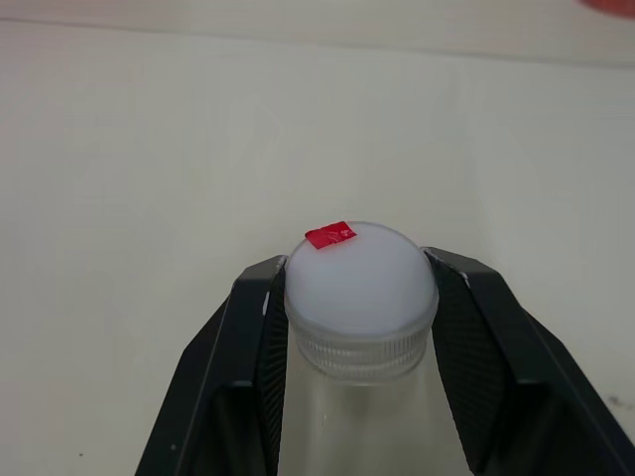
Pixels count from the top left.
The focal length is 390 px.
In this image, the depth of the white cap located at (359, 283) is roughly 82 mm.
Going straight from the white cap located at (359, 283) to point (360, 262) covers 6 mm.
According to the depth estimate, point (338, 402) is 103 mm from the camera.
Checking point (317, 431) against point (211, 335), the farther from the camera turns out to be point (317, 431).
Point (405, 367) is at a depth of 84 mm.
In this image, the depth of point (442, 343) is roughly 83 mm.
